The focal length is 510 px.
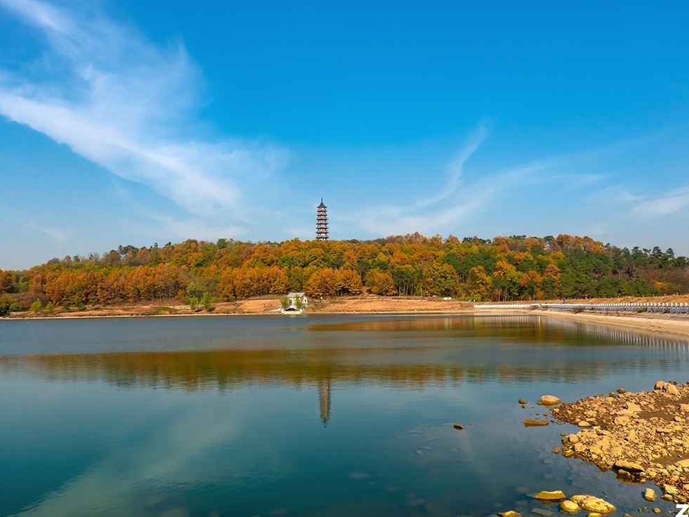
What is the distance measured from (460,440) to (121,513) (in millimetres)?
9981

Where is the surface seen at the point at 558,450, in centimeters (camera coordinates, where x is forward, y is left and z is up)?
(1484, -627, -565)

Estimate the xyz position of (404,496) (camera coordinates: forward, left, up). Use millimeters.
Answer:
(12106, -1440, -5675)

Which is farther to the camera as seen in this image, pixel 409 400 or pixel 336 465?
pixel 409 400

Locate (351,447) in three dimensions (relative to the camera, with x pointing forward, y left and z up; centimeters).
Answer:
(1633, -24, -608)

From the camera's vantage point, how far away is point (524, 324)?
74.6 metres

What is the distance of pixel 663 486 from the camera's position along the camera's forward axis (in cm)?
1168

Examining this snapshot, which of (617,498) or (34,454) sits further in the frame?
(34,454)

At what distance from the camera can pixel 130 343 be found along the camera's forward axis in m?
56.3

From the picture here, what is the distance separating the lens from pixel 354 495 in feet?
40.6

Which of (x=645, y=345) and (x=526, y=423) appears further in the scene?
(x=645, y=345)

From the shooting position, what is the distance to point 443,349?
42.8 metres

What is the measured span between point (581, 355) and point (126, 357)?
116ft

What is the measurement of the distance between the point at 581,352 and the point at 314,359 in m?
20.3

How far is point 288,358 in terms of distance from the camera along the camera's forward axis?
38746 millimetres

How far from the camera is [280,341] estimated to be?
54012 millimetres

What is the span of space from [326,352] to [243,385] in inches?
610

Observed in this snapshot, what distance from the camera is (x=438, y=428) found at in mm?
17929

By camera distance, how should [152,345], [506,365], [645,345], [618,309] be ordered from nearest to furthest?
1. [506,365]
2. [645,345]
3. [152,345]
4. [618,309]

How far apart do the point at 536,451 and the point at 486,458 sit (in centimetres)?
165

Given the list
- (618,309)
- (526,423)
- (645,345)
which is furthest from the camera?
(618,309)

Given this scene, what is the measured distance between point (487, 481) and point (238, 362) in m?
26.9

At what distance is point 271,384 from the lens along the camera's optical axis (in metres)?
27.5
